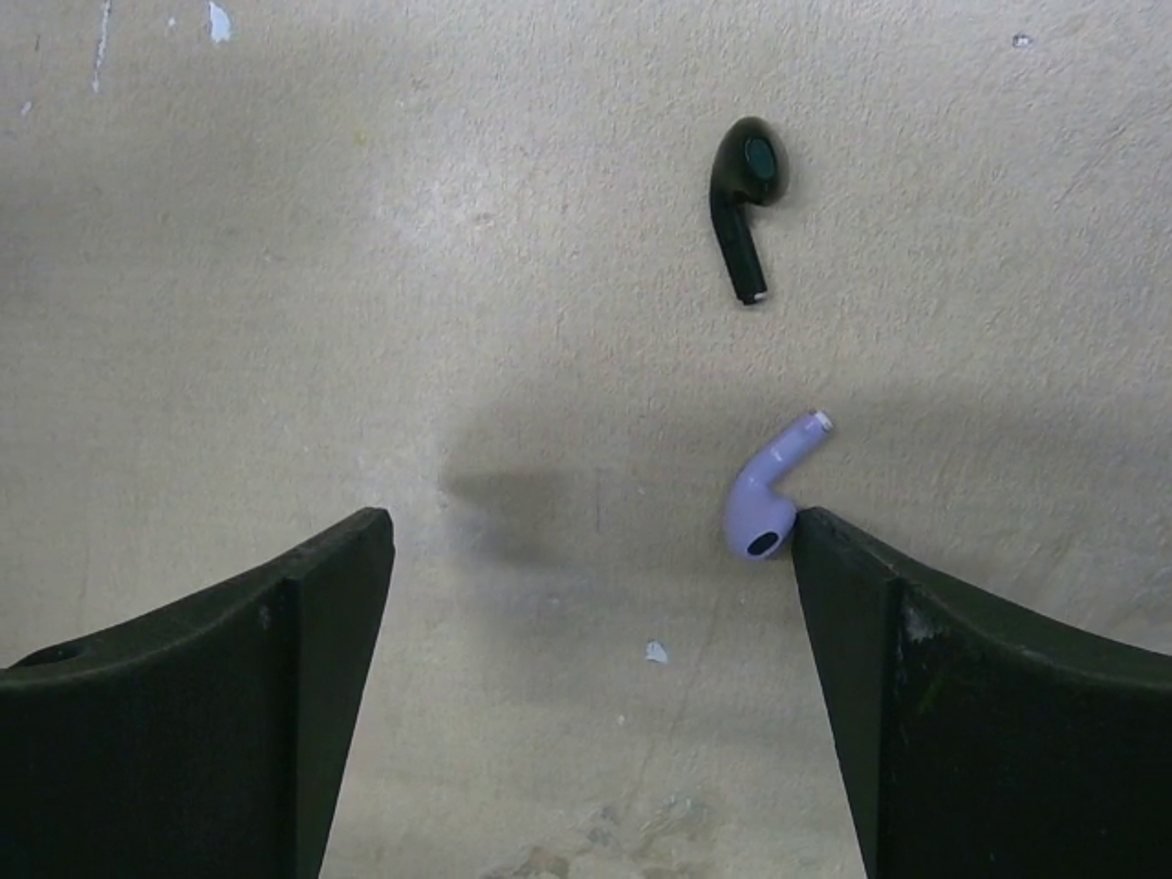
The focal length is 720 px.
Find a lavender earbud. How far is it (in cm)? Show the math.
Pixel: (759, 517)
Opposite edges: (742, 555), (797, 419)
Size in the image = sqrt((797 - 742)**2 + (555 - 419)**2) = 147 px
Physical size ~ 3.1 cm
Distance from the camera = focal length * physical size / size in the image = 720 * 3.1 / 147 = 15.2 cm
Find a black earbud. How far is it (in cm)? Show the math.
Pixel: (751, 169)
Opposite edges: (730, 273), (761, 121)
Size in the image = sqrt((761 - 730)**2 + (273 - 121)**2) = 155 px
Physical size ~ 2.7 cm
Distance from the camera = focal length * physical size / size in the image = 720 * 2.7 / 155 = 12.5 cm
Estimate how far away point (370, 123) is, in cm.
14.6
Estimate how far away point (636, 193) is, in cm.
14.0
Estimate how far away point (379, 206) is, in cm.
15.1
